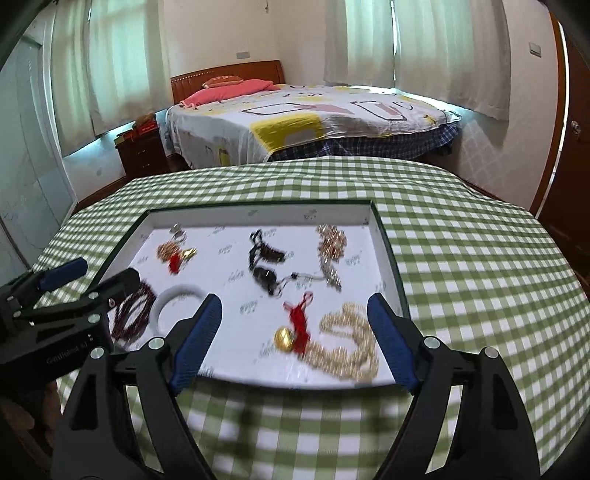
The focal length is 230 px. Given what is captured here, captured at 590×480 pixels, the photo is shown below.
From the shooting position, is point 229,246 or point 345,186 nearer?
point 229,246

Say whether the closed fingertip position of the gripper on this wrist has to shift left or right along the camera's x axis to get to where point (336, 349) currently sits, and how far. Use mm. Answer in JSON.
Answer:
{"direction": "right", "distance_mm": 32}

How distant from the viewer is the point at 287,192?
0.36 metres

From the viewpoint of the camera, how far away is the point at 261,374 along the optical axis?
155mm

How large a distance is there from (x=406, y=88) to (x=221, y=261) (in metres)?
1.77

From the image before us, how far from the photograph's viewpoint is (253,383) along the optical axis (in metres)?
0.13

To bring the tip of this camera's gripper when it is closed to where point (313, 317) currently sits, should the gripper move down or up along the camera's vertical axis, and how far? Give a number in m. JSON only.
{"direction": "down", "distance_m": 0.034}

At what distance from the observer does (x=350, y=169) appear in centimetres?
46.2

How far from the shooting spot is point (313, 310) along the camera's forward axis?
7.85 inches

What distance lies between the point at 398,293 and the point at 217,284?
17.8 centimetres

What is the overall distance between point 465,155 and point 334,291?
165.0cm

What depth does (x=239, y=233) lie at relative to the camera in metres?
0.29

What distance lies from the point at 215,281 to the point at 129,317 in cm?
11.4

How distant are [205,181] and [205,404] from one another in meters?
0.41

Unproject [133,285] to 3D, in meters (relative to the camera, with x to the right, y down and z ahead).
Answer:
(-0.115, 0.034, 0.129)

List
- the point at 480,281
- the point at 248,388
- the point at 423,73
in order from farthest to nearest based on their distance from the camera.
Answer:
the point at 423,73, the point at 480,281, the point at 248,388

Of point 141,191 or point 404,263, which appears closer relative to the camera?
point 404,263

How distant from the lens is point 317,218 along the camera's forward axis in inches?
11.30

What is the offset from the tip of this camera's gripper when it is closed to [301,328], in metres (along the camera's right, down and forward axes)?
(0.004, 0.039, 0.052)

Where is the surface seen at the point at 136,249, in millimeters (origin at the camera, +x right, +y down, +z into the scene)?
(-233, 16, 276)

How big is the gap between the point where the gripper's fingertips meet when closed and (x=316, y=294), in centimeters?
8.7

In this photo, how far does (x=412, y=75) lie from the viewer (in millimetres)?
1153

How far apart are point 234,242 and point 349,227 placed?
5.78 inches

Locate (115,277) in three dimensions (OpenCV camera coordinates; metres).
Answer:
(-0.119, 0.026, 0.114)

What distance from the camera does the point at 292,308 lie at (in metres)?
0.20

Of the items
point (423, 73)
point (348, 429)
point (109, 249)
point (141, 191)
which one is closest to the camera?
point (348, 429)

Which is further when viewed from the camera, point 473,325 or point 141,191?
point 141,191
